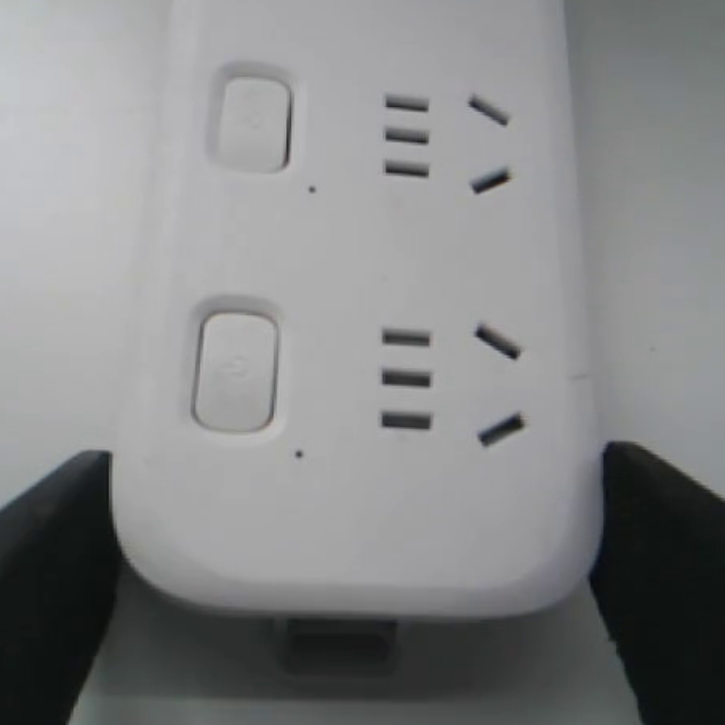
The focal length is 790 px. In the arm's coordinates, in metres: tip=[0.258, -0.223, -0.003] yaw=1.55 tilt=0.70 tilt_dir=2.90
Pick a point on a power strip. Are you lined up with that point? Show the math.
Power strip: pixel (357, 437)
Where the gripper would land if lowered vertically: (360, 535)
Gap right in the image ≈ -0.003 m
Gap up in the image ≈ 0.013 m
Image right, in the arm's axes = (cos(yaw), sin(yaw)) = (cos(1.55), sin(1.55)) = (0.021, 1.000)
Image up, in the arm's axes = (-sin(yaw), cos(yaw)) = (-1.000, 0.021)
Move = gap right × image right + gap up × image up = -0.003 × (0.021, 1.000) + 0.013 × (-1.000, 0.021) = (-0.013, -0.003) m
New position = tip + move = (0.258, -0.223) + (-0.013, -0.003) = (0.245, -0.226) m
Distance to move = √((-0.013)² + (-0.003)²) = 0.013 m
Lined up (within 0.02 m)? 0.013 < 0.02, so yes
